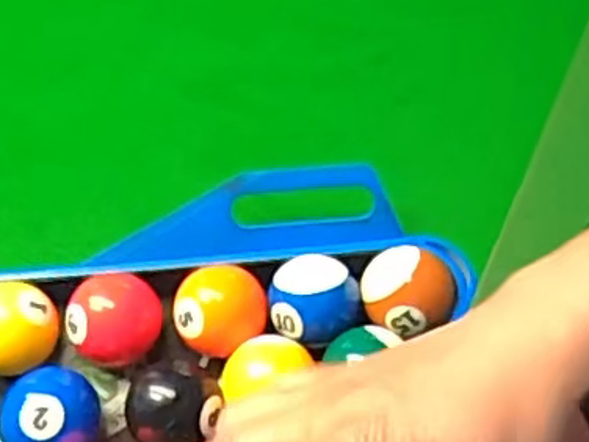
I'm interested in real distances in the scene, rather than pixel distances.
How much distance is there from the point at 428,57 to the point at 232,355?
0.297m

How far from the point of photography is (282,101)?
2.243ft

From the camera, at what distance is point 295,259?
1.830 ft

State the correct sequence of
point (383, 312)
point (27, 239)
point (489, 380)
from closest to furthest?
point (489, 380)
point (383, 312)
point (27, 239)

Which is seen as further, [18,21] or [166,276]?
[18,21]

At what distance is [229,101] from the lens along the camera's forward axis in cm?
68.2

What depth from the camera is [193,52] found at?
693 millimetres

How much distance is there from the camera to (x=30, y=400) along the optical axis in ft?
1.637

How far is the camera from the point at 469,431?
28.3 centimetres

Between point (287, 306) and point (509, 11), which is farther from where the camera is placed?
point (509, 11)

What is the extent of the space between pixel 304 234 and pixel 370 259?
49 mm

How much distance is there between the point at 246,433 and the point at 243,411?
1.8cm

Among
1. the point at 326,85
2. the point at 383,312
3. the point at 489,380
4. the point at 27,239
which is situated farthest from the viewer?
the point at 326,85

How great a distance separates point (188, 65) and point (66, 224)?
15.4 centimetres

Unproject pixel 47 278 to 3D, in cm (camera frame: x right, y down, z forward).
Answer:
(-15.4, 3.6, 56.7)

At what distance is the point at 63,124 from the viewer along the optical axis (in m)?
0.652

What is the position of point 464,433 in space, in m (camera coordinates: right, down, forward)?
(0.053, 0.066, 0.283)

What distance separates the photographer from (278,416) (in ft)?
1.012

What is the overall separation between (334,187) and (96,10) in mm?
263

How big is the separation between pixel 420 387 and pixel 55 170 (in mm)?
416

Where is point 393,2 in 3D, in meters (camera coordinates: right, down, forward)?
(0.078, -0.171, 0.710)

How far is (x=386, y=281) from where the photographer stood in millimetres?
540

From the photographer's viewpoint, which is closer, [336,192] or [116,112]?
[336,192]
